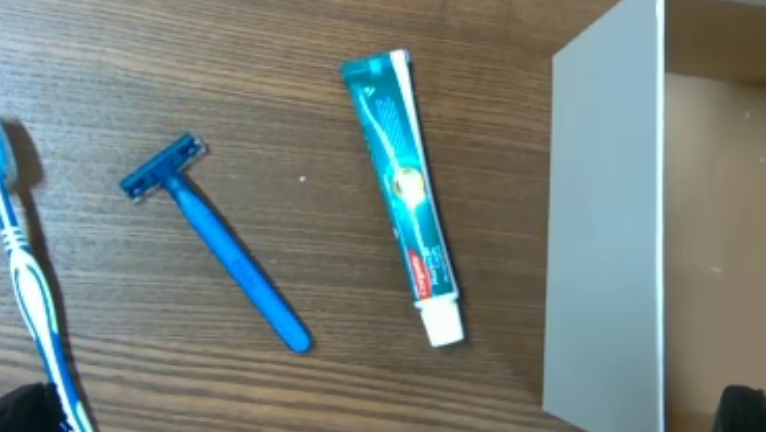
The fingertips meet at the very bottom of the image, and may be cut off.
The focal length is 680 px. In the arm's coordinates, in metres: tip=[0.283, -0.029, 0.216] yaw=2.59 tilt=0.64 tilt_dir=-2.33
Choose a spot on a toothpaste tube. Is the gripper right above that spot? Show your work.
Toothpaste tube: pixel (378, 82)
Going straight down, the gripper lands at: (312, 331)
Error right in the image ≈ 0.029 m
Error up in the image ≈ 0.121 m
Image right, in the arm's axes = (cos(yaw), sin(yaw)) = (cos(2.59), sin(2.59)) = (-0.852, 0.524)
Image up, in the arm's axes = (-sin(yaw), cos(yaw)) = (-0.524, -0.852)
Move = error right × image right + error up × image up = 0.029 × (-0.852, 0.524) + 0.121 × (-0.524, -0.852) = (-0.088, -0.088) m
Goal = tip + move = (0.283, -0.029) + (-0.088, -0.088) = (0.195, -0.117) m
Length of the move = √((-0.088)² + (-0.088)²) = 0.124 m
Lined up (within 0.02 m)? 0.124 ≥ 0.02, so no
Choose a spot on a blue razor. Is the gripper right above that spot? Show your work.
Blue razor: pixel (162, 171)
Going straight down, the gripper lands at: (312, 331)
Error right in the image ≈ -0.070 m
Error up in the image ≈ 0.072 m
Image right, in the arm's axes = (cos(yaw), sin(yaw)) = (cos(2.59), sin(2.59)) = (-0.852, 0.524)
Image up, in the arm's axes = (-sin(yaw), cos(yaw)) = (-0.524, -0.852)
Move = error right × image right + error up × image up = -0.070 × (-0.852, 0.524) + 0.072 × (-0.524, -0.852) = (0.022, -0.098) m
Goal = tip + move = (0.283, -0.029) + (0.022, -0.098) = (0.305, -0.127) m
Length of the move = √(0.022² + (-0.098)²) = 0.100 m
Lined up (within 0.02 m)? 0.100 ≥ 0.02, so no
